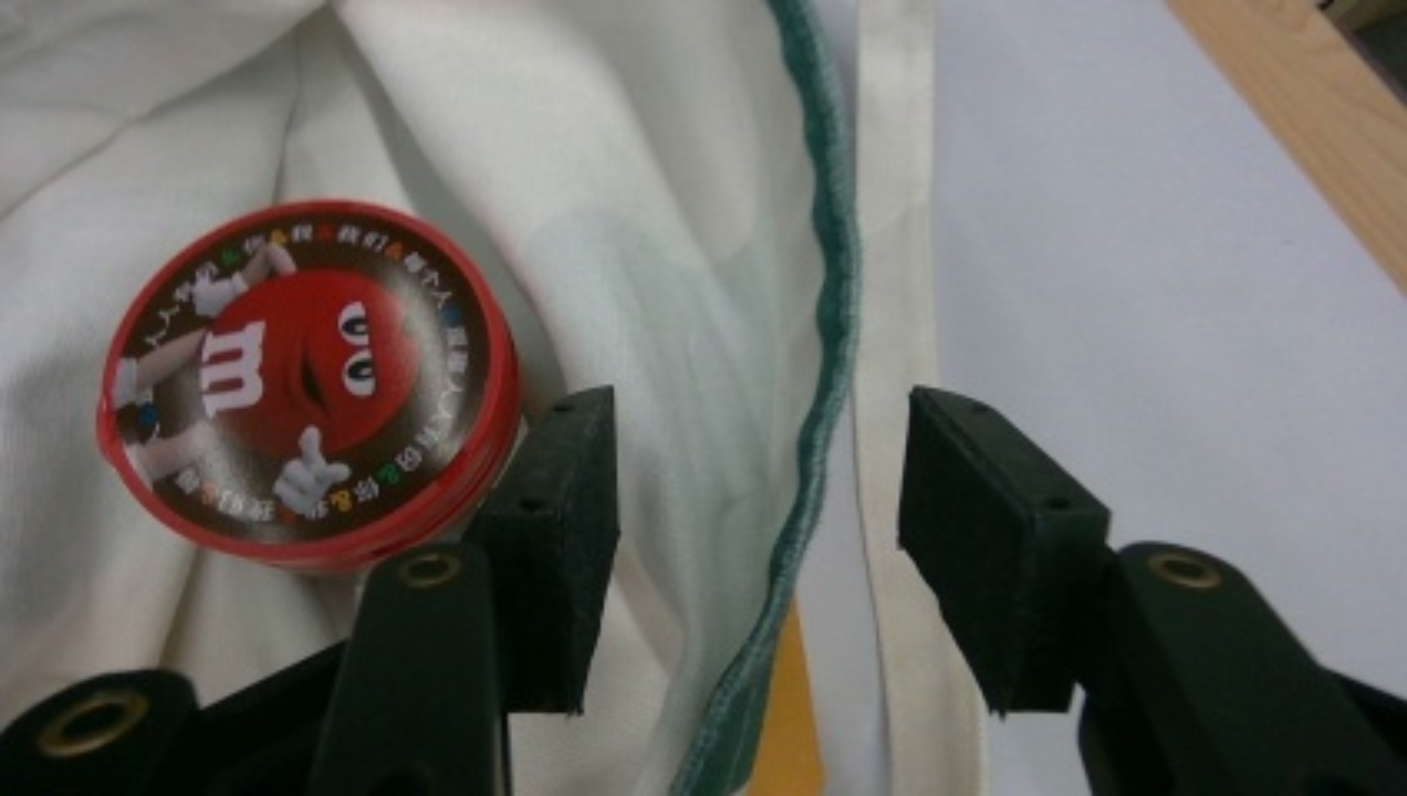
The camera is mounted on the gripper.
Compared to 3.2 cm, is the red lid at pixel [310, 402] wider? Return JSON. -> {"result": true}
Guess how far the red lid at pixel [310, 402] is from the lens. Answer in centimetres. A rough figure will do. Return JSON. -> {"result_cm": 11}
